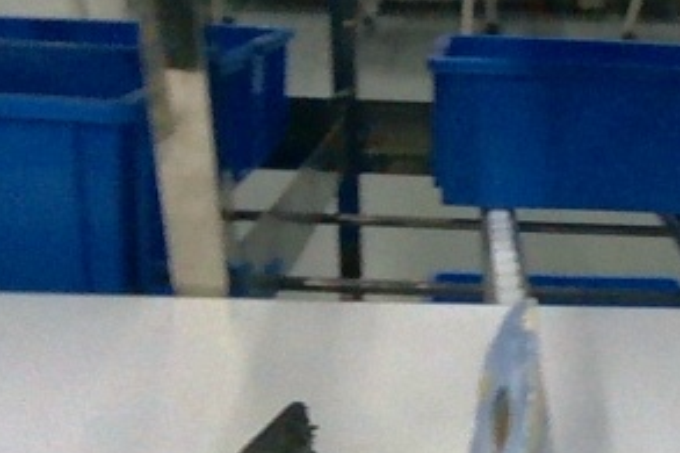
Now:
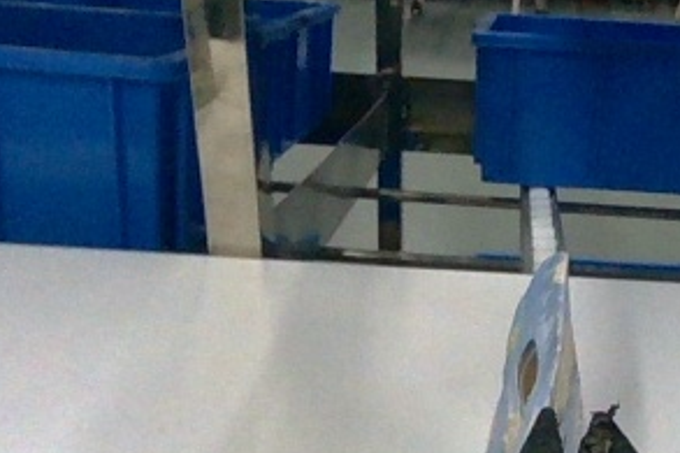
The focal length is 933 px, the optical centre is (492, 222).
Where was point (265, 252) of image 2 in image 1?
[231, 289]
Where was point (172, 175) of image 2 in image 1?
[133, 215]
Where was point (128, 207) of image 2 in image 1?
[90, 248]
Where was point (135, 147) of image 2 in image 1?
[95, 189]
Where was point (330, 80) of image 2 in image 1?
[286, 104]
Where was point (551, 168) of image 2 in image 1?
[510, 190]
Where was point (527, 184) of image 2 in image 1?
[487, 206]
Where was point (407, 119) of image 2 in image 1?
[364, 142]
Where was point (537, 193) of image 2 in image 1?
[497, 216]
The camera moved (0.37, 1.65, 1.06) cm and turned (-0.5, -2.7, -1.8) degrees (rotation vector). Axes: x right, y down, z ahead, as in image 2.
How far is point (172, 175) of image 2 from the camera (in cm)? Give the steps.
In image 1: (133, 215)
Lens distortion: small
With the camera's turn undone = (133, 215) rotated by (0.5, 2.7, 1.8) degrees = (183, 197)
Parallax in y = 197 - 175 = 22 px
Pixels from centre = 197 - 222 = -25 px
Depth = (focal length * move down - pixels from centre * move ahead) / parallax = (933 * 1.65 - (-25) * 1.06) / 22 = (1539.45 - (-26.5)) / 22 = 1565.95 / 22 = 71.2 cm
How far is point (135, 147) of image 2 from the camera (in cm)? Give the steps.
In image 1: (95, 189)
Lens distortion: small
With the camera's turn undone = (95, 189) rotated by (0.5, 2.7, 1.8) degrees = (147, 170)
Parallax in y = 170 - 147 = 23 px
Pixels from centre = 170 - 222 = -52 px
Depth = (focal length * move down - pixels from centre * move ahead) / parallax = (933 * 1.65 - (-52) * 1.06) / 23 = (1539.45 - (-55.12)) / 23 = 1594.57 / 23 = 69.3 cm
